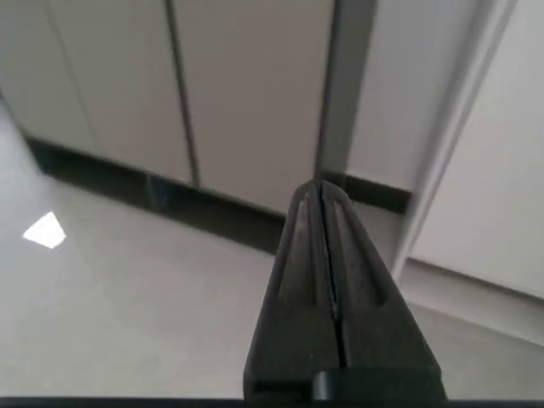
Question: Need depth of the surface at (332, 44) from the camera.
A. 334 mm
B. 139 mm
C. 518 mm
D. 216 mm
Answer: C.

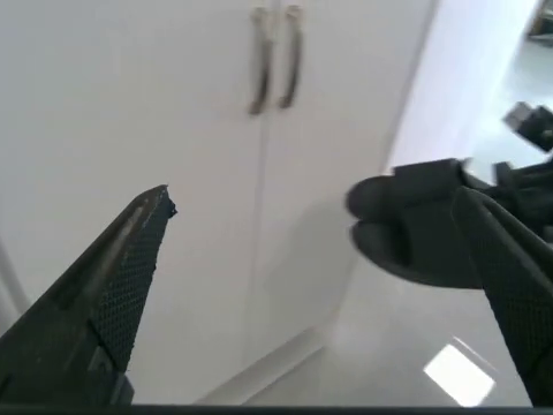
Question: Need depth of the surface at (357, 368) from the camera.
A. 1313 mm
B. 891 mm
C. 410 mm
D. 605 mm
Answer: B.

